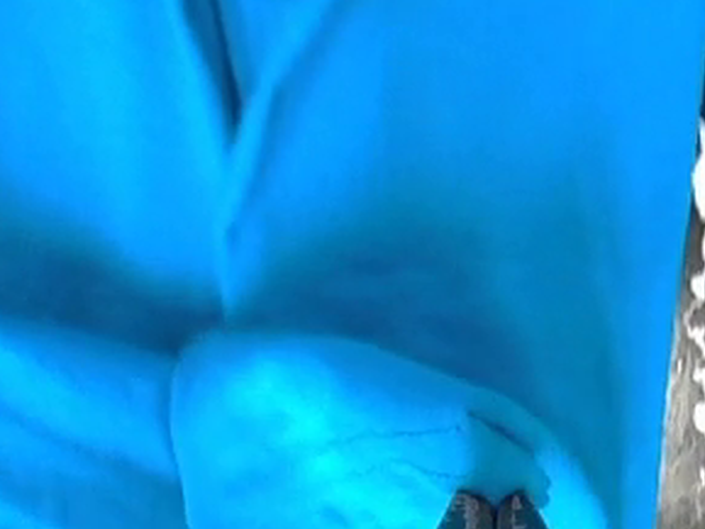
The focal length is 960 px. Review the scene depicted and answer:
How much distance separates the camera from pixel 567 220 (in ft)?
0.66

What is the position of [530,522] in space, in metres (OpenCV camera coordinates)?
(0.023, 0.034, 0.123)

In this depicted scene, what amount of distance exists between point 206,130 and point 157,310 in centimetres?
4.3

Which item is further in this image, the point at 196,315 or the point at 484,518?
the point at 196,315

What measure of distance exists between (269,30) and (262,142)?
2.2 centimetres

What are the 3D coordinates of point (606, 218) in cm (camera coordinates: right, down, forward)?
(5.4, -1.0, 20.0)

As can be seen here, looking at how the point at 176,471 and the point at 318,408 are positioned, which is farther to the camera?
the point at 176,471

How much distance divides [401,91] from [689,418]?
4.02 inches

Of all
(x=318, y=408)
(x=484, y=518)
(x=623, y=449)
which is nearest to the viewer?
(x=484, y=518)

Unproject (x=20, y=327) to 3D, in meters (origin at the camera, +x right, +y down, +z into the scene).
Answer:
(-0.071, 0.015, 0.221)

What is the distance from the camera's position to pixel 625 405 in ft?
0.68

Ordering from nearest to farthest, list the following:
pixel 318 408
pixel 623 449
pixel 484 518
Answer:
1. pixel 484 518
2. pixel 318 408
3. pixel 623 449

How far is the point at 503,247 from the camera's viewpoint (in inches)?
8.09

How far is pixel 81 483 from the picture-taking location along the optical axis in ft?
0.70

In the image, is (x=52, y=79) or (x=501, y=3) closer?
(x=501, y=3)

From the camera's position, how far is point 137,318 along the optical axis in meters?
0.23

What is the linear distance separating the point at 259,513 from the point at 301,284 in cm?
5.1

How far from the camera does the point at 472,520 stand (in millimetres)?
125

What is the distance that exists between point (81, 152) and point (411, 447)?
101 mm

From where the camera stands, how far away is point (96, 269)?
22.9 centimetres

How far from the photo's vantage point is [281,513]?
0.19 metres

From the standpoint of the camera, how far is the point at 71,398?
0.22m

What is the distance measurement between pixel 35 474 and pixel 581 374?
12.1cm
